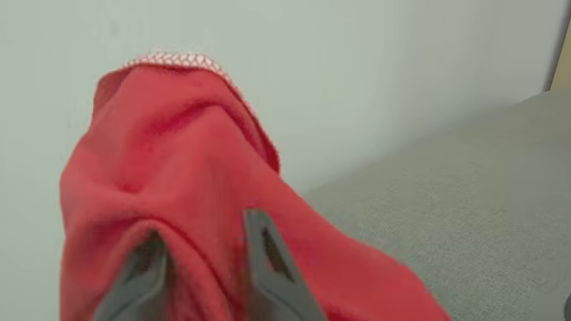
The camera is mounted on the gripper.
Tell me the distance from the viewpoint to the spot at (320, 180). In inches, please. -> The camera is 37 inches from the spot at (320, 180).
Tell me how far into the scene the spot at (386, 195) sits, measured from the camera. In inches, please. -> About 27 inches.
Next: the spot at (3, 39) or the spot at (21, 239), which is closer to the camera? -> Pretty sure it's the spot at (3, 39).
How far away does the spot at (7, 248) sit from the point where this was shot, in inches? -> Roughly 19 inches from the viewpoint.
What's the spatial distance between the spot at (320, 180) and the spot at (21, 239), in inches? -> Straight line: 24 inches.
Camera-to-spot at (23, 142) range, in inches? -> The depth is 19 inches.
